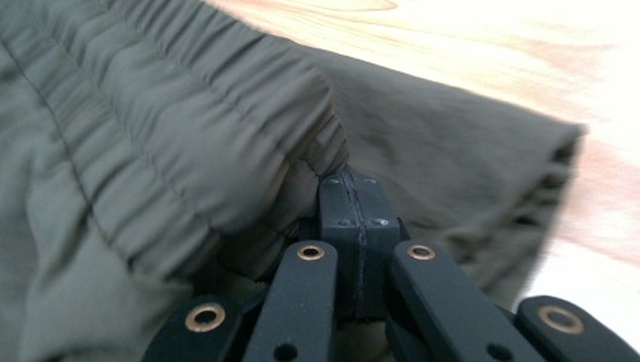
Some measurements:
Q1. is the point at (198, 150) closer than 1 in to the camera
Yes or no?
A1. no

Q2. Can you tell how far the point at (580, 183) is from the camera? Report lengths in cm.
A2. I'd say 8 cm.

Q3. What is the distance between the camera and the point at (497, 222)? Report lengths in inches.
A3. Approximately 3 in.

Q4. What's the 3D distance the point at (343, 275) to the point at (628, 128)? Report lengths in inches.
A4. I get 4 in.

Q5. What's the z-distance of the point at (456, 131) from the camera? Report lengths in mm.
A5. Roughly 102 mm.

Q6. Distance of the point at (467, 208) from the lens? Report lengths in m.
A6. Around 0.09 m.

